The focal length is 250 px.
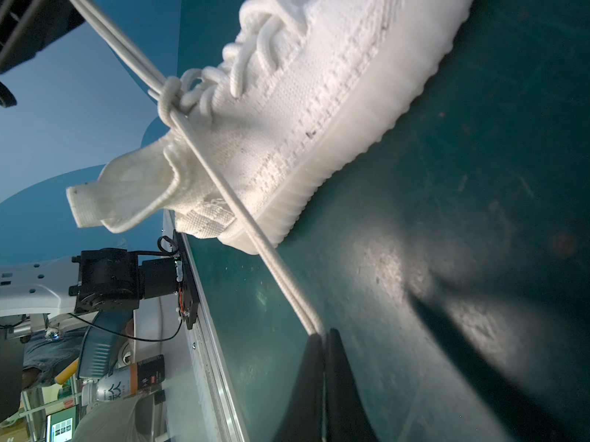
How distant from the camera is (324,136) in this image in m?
0.103

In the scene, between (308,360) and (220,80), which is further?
(220,80)

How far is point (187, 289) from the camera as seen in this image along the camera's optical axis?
0.451m

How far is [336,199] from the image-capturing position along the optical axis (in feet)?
0.443

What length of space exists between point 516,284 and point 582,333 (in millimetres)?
16

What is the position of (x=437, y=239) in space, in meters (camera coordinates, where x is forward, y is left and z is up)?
(0.088, -0.053, -0.006)

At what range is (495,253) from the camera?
72 mm

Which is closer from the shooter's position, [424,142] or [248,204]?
[424,142]

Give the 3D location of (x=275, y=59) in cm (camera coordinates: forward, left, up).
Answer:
(9.9, 0.8, 6.2)

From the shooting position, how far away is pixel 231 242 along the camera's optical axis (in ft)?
0.546

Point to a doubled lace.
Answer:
(249, 230)

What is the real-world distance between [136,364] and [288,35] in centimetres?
86.3

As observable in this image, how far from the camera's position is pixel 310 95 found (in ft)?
0.321

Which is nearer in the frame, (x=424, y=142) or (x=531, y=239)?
(x=531, y=239)

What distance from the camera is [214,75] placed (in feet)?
0.402

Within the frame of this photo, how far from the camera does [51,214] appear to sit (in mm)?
655

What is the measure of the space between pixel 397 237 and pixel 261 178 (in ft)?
0.239

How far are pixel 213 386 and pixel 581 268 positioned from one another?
15.62 inches
